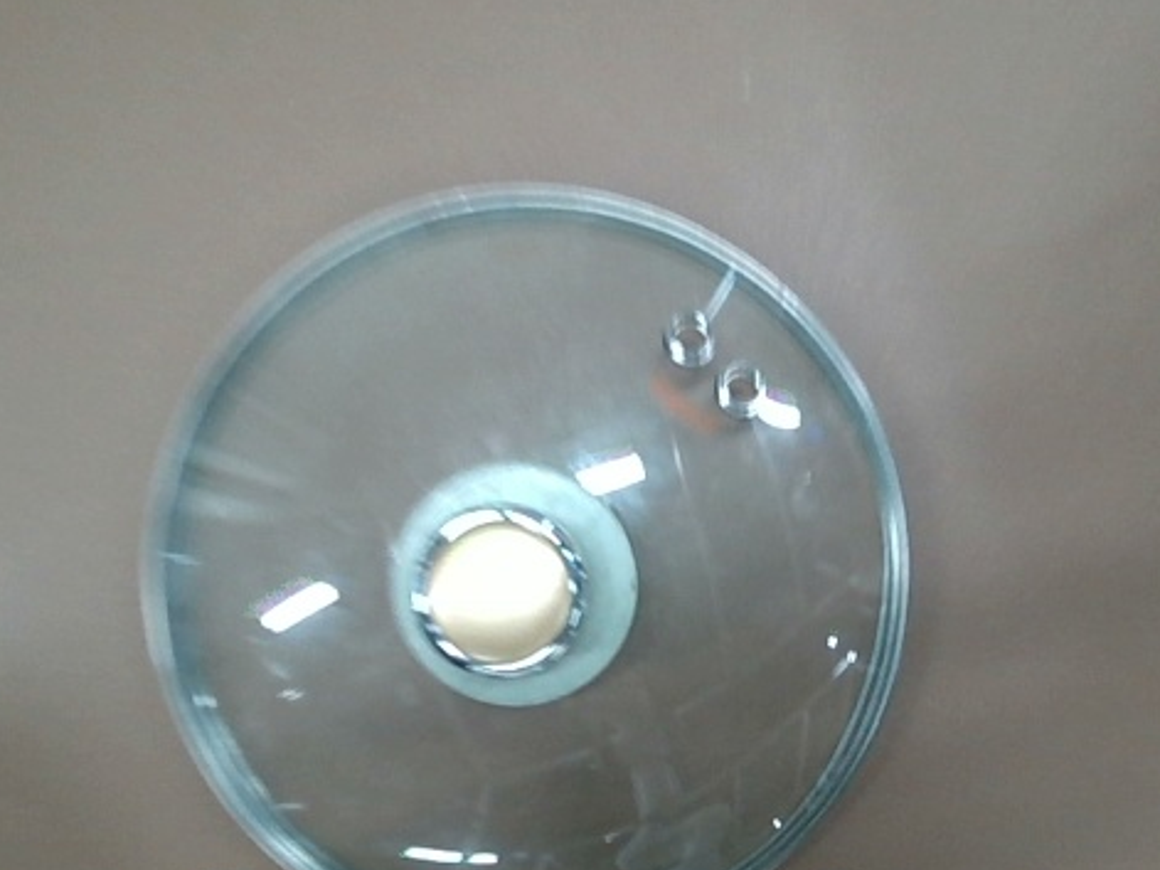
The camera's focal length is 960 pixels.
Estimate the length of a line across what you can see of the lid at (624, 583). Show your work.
Actual span ≈ 24.3 cm
Edges: (154, 516), (903, 623)
Apparent span = √((903 - 154)² + (623 - 516)²) = 757 px
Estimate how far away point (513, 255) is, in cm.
30.2
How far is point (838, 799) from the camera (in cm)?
30.4
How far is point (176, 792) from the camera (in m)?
0.31
